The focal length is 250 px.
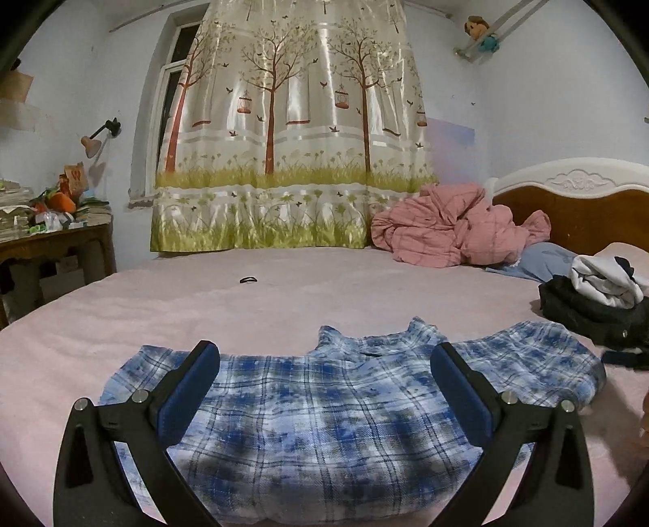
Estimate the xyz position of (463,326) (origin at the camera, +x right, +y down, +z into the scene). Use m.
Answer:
(0.264, 0.107, 0.409)

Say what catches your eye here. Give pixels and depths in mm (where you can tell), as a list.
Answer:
- pink bed (284, 296): 584 mm
- headboard (576, 203)
- curtain (284, 134): 1142 mm

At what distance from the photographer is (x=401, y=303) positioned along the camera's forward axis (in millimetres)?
536

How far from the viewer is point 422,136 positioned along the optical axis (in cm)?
122.7

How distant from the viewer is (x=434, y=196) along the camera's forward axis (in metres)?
1.04

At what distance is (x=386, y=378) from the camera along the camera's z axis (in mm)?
232

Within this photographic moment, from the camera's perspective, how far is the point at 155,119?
3.819ft

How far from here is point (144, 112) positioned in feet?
3.52

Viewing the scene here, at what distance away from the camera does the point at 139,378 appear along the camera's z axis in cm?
18.5

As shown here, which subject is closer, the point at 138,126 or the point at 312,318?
the point at 312,318

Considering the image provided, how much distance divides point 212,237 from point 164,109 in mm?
1065

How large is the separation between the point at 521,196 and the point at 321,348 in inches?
55.35

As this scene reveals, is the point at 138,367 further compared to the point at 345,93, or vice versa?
the point at 345,93

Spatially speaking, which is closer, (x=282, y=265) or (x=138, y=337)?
(x=138, y=337)

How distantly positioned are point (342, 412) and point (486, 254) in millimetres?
884

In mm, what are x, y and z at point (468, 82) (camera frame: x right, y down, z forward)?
(1049, -1363, 1184)

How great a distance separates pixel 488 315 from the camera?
17.55 inches

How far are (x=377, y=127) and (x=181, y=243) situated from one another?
1.19 meters
